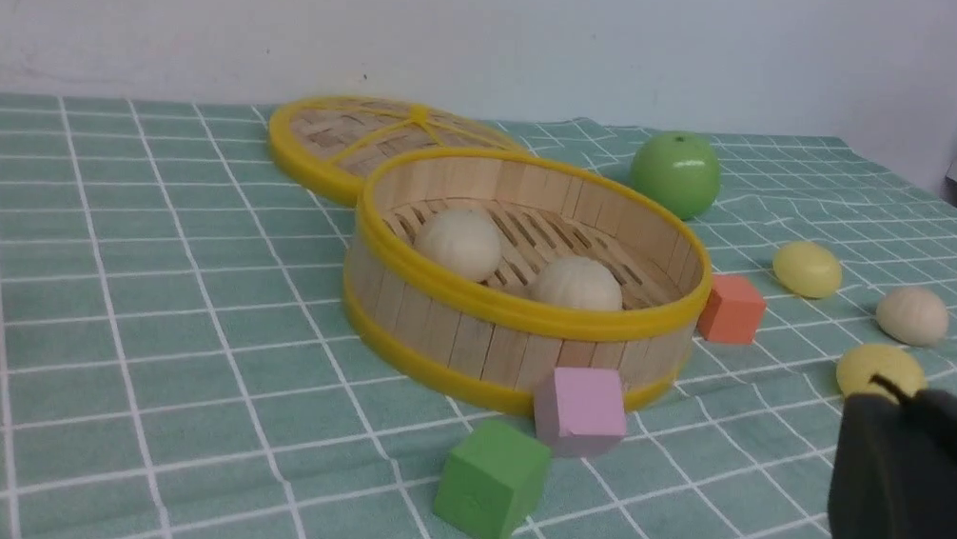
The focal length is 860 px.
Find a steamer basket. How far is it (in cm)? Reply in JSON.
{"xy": [472, 338], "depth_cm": 42.5}
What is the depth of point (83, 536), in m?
0.31
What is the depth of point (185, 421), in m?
0.37
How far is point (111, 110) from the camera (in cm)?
63.5
